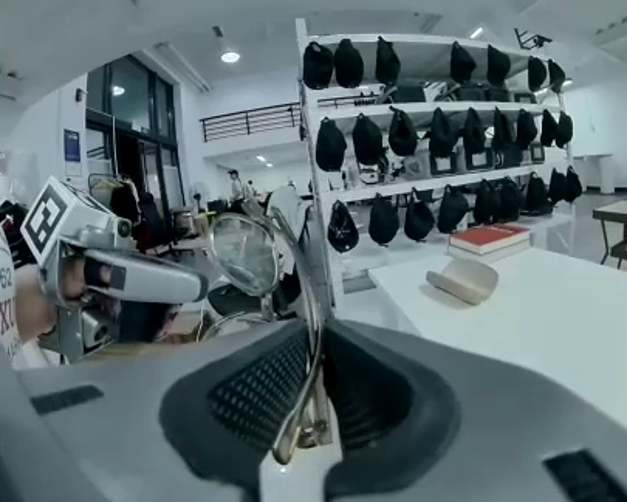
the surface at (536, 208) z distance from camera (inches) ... 44.9
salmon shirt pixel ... Salmon shirt not found
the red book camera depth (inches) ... 26.0
